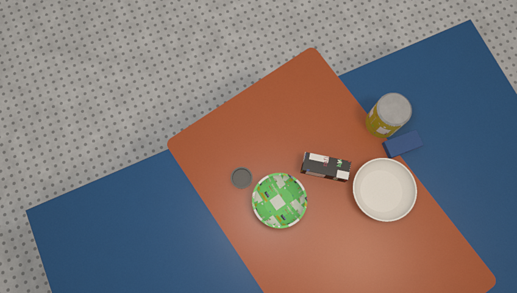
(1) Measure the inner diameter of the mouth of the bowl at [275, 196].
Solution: ~11.0 cm
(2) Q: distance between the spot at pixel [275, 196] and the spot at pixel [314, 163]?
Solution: ~11.6 cm
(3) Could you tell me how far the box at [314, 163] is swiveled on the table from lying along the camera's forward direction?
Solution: ~77 deg
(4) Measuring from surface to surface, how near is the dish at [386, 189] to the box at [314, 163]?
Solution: ~1.4 cm
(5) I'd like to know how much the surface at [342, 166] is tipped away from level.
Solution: ~0 deg
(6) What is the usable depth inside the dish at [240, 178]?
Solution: ~0.7 cm
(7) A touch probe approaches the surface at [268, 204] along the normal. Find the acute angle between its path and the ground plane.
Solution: ~89 deg
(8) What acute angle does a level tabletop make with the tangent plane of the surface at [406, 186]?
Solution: ~44 deg
